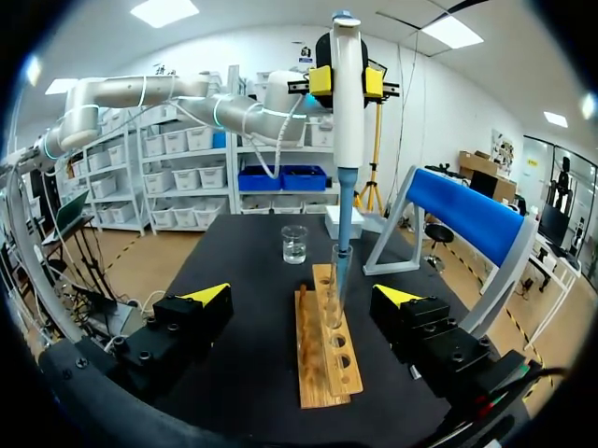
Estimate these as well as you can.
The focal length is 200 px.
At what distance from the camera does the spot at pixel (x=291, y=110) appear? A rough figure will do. 0.36 meters
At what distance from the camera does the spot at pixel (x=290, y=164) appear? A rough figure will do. 2.35 meters
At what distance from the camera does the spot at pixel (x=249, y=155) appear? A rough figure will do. 2.26 meters
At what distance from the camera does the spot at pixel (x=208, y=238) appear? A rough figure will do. 0.59 meters
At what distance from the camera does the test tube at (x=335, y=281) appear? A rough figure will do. 0.20 meters
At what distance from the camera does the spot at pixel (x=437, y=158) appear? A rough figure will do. 2.41 meters
